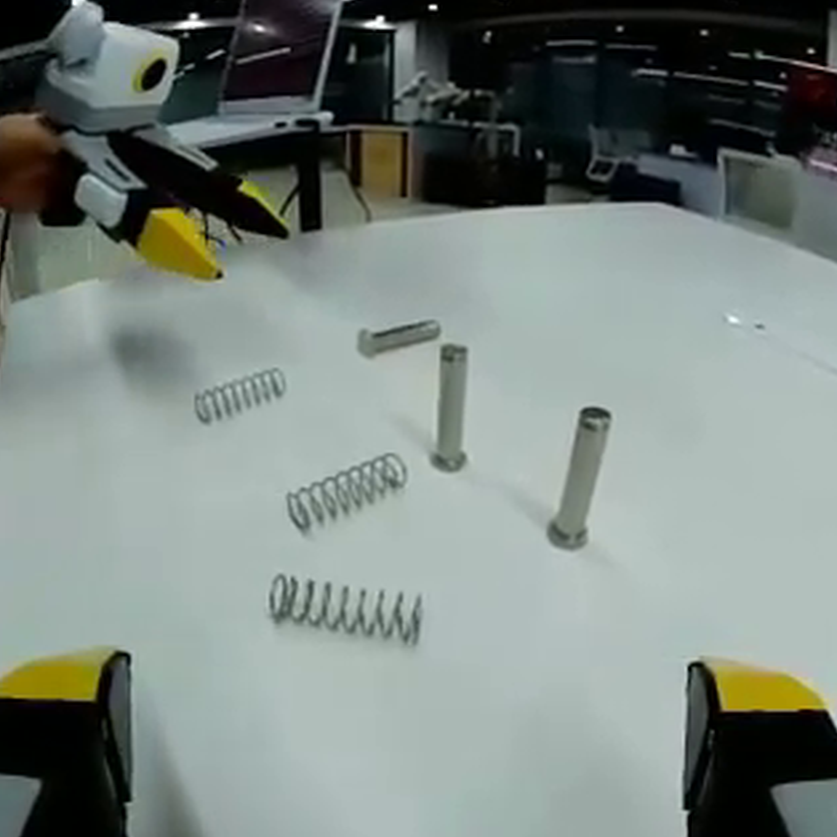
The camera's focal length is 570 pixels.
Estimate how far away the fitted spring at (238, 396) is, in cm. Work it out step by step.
Physical size ≈ 5.6 cm
Edge pixels: (195, 411), (284, 381)
Size in pixels = √((284 − 195)² + (411 − 381)²) = 94 px
Distance from the camera = focal length × physical size / size in pixels = 570 × 5.6 / 94 = 34.0 cm
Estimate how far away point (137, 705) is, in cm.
15.0
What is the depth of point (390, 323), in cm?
41.8
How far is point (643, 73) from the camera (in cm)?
405.3
